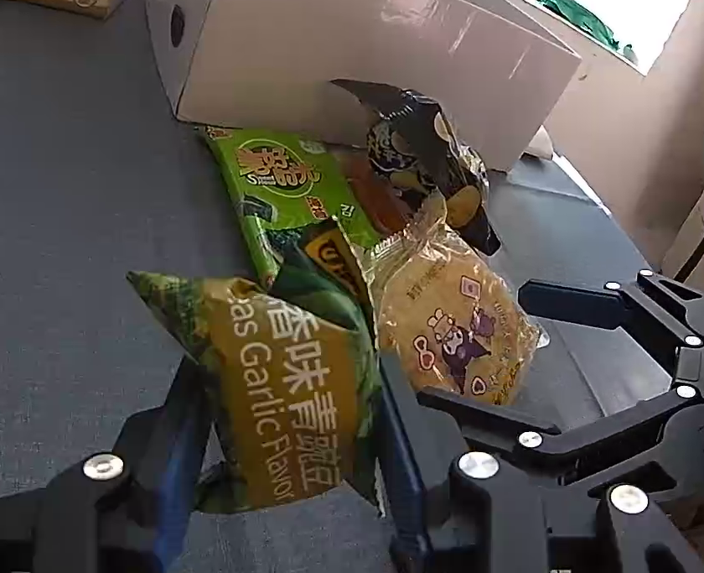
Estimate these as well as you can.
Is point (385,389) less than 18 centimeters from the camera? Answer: Yep.
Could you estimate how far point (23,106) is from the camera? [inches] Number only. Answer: 8.9
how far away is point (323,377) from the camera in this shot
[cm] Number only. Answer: 9.8
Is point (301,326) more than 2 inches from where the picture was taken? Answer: Yep.
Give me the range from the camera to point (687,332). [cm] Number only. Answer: 17.9
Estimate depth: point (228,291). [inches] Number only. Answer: 4.0
